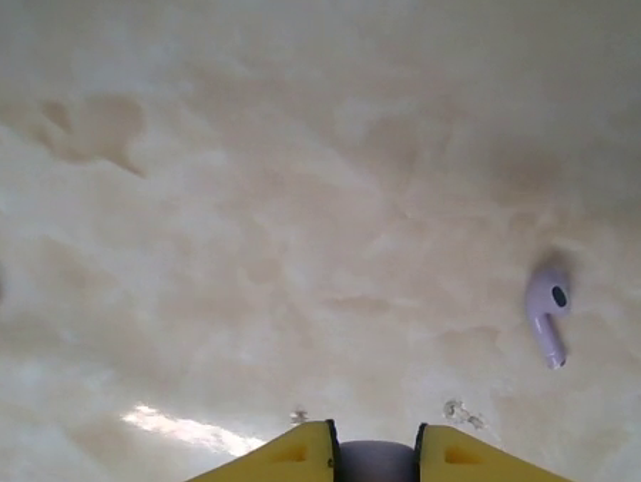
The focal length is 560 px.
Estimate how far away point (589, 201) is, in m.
0.178
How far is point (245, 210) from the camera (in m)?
0.194
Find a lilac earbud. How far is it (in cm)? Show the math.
Position in the image: (549, 288)
Edges: (548, 267), (548, 364)
Size in pixels = 364 - 267 = 97 px
Actual size ≈ 3.1 cm
Distance = focal length × actual size / size in pixels = 560 × 3.1 / 97 = 17.9 cm
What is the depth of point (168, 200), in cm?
19.8
